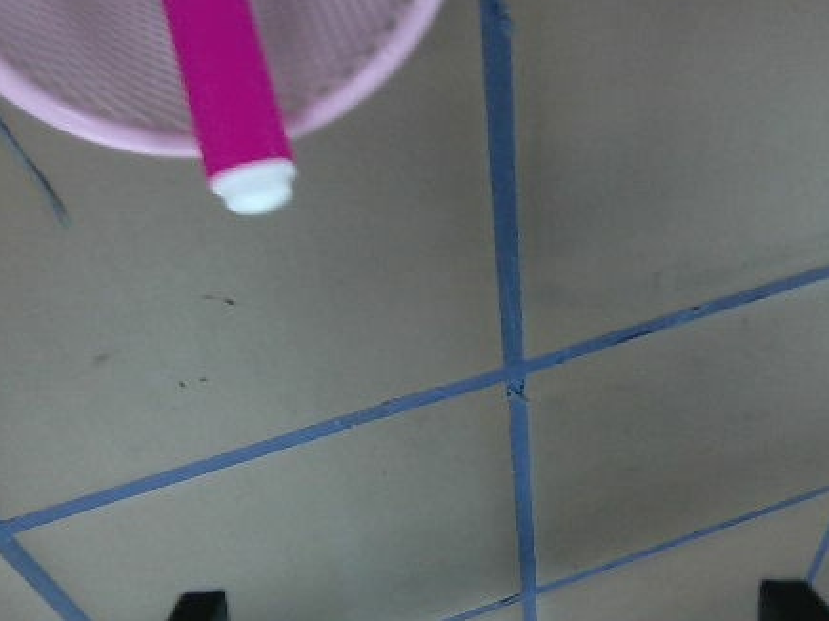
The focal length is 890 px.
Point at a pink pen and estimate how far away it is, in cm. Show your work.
Pixel: (222, 63)
Opposite edges: (171, 28), (250, 6)
Apparent size = √((250 − 171)² + (28 − 6)²) = 82 px
Physical size ≈ 1.4 cm
Depth = focal length × physical size / apparent size = 890 × 1.4 / 82 = 15.2 cm
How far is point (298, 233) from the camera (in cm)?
31.9
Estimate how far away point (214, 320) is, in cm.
33.6
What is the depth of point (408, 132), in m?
0.302
